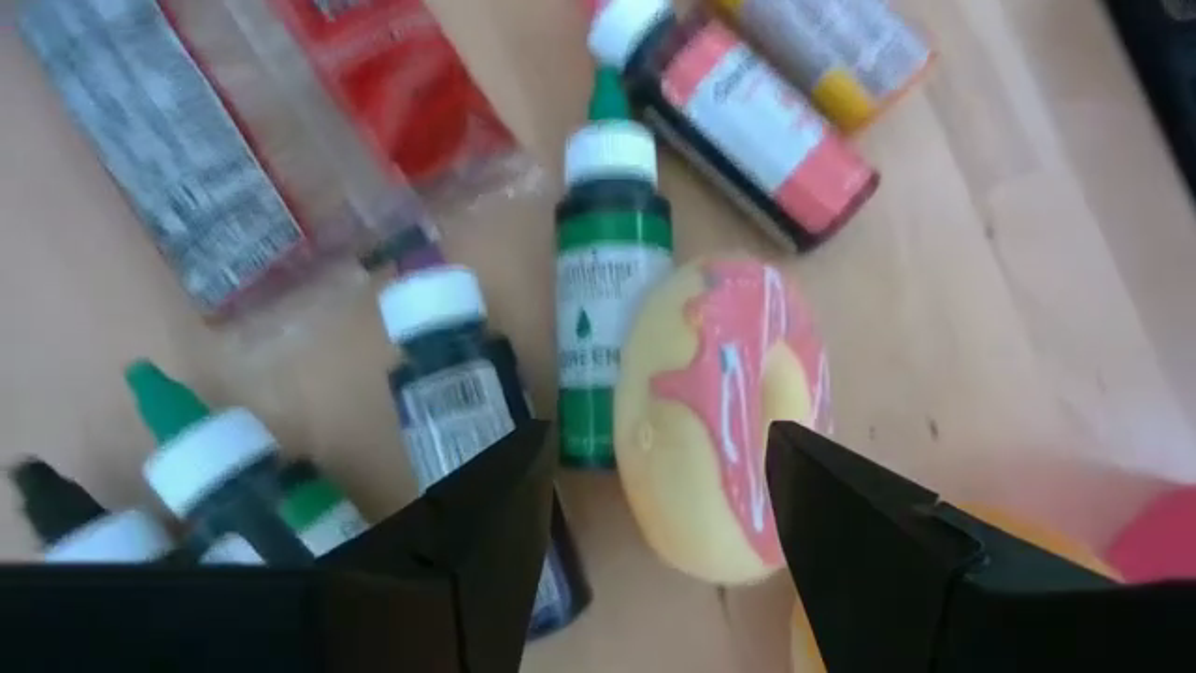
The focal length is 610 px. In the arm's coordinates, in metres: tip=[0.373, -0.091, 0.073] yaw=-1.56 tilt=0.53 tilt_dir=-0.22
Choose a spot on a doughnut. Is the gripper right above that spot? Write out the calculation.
Doughnut: at (726, 421)
Where the gripper would land: (625, 447)
Offset right in the picture ≈ 0.022 m
Offset up in the picture ≈ 0.007 m
Picture right, in the arm's axes = (cos(yaw), sin(yaw)) = (cos(-1.56), sin(-1.56)) = (0.011, -1.000)
Picture up, in the arm's axes = (-sin(yaw), cos(yaw)) = (1.000, 0.011)
Move = offset right · picture right + offset up · picture up = 0.022 · (0.011, -1.000) + 0.007 · (1.000, 0.011) = (0.007, -0.022) m
Goal = tip + move = (0.373, -0.091) + (0.007, -0.022) = (0.380, -0.113) m
Length of the move = √(0.007² + (-0.022)²) = 0.023 m
Lined up (within 0.02 m)? 0.023 ≥ 0.02, so no
